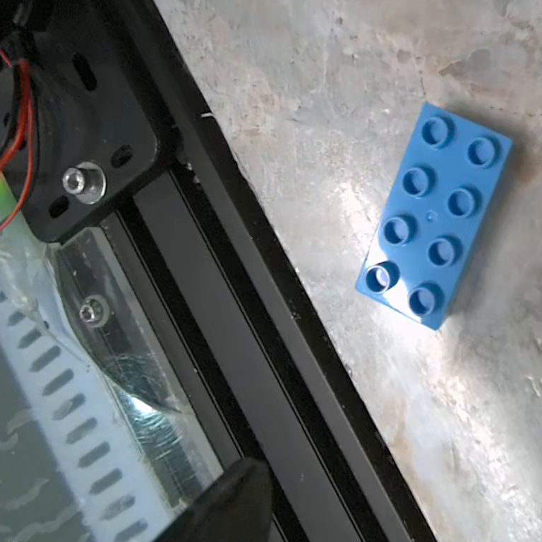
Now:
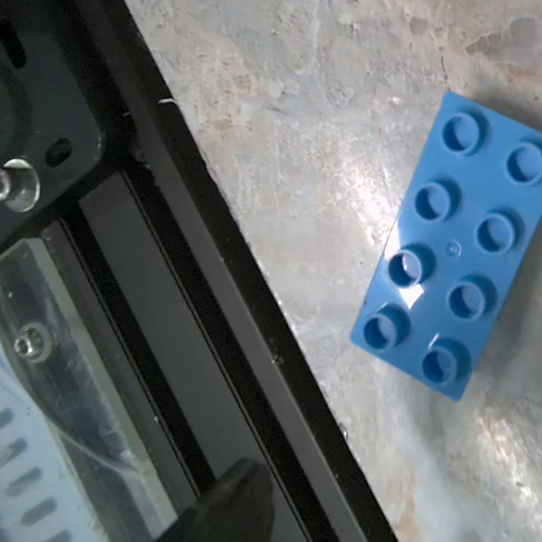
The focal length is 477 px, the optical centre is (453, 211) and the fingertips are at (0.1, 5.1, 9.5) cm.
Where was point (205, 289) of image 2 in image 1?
[237, 262]
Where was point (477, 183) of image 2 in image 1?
[447, 167]
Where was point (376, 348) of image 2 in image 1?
[374, 292]
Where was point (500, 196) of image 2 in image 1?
[464, 176]
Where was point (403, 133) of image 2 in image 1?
[393, 136]
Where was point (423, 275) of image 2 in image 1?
[409, 236]
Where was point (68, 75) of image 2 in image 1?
[131, 95]
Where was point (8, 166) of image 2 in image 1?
[81, 168]
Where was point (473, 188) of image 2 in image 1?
[444, 171]
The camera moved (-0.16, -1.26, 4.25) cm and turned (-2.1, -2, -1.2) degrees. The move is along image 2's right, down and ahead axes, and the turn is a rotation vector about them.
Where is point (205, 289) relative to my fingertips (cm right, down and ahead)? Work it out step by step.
Match in image 1: (237, 262)
Lens distortion: small
Without the rotation = (237, 262) rotated by (2.1, 2, 1.2) degrees = (257, 239)
Disparity in x = 257 - 205 = 52 px
Pixels from centre = 257 - 453 = -196 px
Depth = (focal length * move right - pixels from centre * move ahead) / disparity = (477 * (-0.16) - (-196) * 4.25) / 52 = (-76.32 - (-833)) / 52 = 756.68 / 52 = 14.6 cm
Right of the camera: about -7.6 cm
Down from the camera: about 2.2 cm
Offset = (right, down, depth) - fingertips = (-7.6, 2.2, 14.6) - (0.1, 5.1, 9.5) = (-7.7, -2.9, 5.1) cm
Would the fingertips close on that exact spot? no
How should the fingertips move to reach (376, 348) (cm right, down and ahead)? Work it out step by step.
Match in image 1: (374, 292)
Lens distortion: small
Without the rotation = (374, 292) rotated by (2.1, 2, 1.2) degrees = (390, 272)
Disparity in y = 272 - 348 = -76 px
Pixels from centre = 272 - 211 = 61 px
Depth = (focal length * move down - pixels from centre * move ahead) / disparity = (477 * (-1.26) - 61 * 4.25) / (-76) = (-601.02 - 259.25) / (-76) = -860.27 / (-76) = 11.3 cm
Right of the camera: about -1.8 cm
Down from the camera: about 3.0 cm
Offset = (right, down, depth) - fingertips = (-1.8, 3.0, 11.3) - (0.1, 5.1, 9.5) = (-1.9, -2.1, 1.8) cm
Would the fingertips close on that exact spot? no
